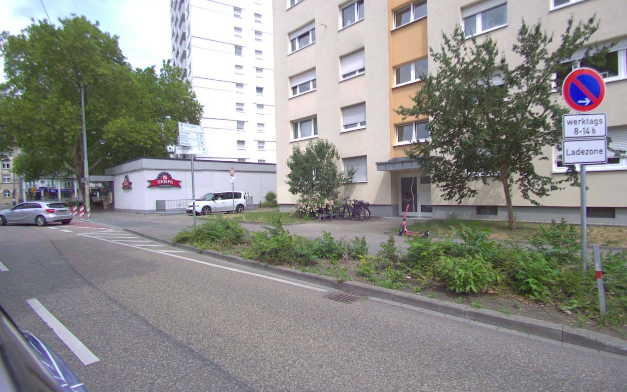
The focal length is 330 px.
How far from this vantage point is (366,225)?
580 inches

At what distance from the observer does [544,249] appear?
4759 millimetres

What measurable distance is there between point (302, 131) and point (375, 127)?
6.00 metres

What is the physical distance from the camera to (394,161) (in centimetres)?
1610

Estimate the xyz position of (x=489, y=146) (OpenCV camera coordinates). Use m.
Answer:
(5.68, -1.49, 10.26)

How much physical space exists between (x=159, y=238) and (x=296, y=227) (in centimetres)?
573

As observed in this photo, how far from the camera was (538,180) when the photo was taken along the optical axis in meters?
9.53

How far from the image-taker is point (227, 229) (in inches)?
403

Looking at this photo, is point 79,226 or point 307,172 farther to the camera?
point 79,226

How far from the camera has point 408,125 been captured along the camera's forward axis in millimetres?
15893

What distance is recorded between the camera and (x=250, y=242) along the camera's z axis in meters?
9.67

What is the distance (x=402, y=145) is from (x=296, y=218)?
6.77 m

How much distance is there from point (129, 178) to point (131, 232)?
14.7m

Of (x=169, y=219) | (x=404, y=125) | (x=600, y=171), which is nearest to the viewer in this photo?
(x=600, y=171)

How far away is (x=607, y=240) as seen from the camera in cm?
803

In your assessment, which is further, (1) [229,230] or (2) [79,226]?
(2) [79,226]

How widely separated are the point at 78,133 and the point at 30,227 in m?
11.5

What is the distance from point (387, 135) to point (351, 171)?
2.69m

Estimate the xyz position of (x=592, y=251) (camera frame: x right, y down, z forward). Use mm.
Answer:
(6569, 1278, 7550)

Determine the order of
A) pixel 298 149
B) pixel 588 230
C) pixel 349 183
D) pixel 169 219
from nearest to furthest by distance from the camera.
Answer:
pixel 588 230 → pixel 349 183 → pixel 298 149 → pixel 169 219

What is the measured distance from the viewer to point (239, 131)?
5280cm

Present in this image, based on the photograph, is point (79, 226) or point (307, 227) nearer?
point (307, 227)

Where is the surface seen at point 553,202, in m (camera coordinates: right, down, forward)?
(8.55, 0.26, 11.38)
